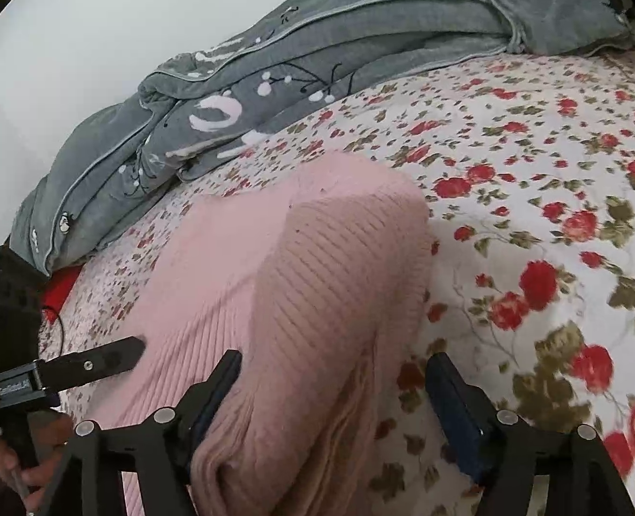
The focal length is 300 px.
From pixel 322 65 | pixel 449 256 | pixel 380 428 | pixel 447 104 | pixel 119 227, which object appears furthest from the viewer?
pixel 119 227

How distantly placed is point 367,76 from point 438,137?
21.3 centimetres

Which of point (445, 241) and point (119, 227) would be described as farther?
point (119, 227)

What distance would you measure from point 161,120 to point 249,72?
20.7 centimetres

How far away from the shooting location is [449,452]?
0.077m

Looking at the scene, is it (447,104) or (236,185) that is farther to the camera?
(236,185)

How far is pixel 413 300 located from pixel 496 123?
7.09 inches

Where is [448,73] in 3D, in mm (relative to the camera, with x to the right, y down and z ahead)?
(159, -238, 300)

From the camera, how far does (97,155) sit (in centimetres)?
49.7

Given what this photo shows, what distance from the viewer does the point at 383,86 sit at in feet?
1.126

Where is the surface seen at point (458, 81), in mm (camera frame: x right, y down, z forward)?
(158, -210, 275)

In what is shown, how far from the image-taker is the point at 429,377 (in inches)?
3.66

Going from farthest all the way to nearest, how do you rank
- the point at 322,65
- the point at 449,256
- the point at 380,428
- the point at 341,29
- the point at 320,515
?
the point at 322,65 > the point at 341,29 > the point at 449,256 > the point at 380,428 > the point at 320,515

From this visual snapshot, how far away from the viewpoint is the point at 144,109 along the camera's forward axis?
0.498 metres

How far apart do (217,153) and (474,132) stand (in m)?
0.405

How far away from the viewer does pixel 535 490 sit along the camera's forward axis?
0.172 ft

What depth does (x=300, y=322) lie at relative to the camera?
86 millimetres

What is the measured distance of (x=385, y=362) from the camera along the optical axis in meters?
0.103

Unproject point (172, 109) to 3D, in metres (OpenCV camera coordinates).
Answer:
(-0.273, -0.280, 0.464)

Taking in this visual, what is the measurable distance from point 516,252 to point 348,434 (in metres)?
0.100

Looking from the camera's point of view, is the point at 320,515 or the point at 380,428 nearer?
the point at 320,515

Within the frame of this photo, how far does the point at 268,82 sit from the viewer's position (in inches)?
15.08

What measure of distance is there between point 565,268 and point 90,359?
0.801 ft
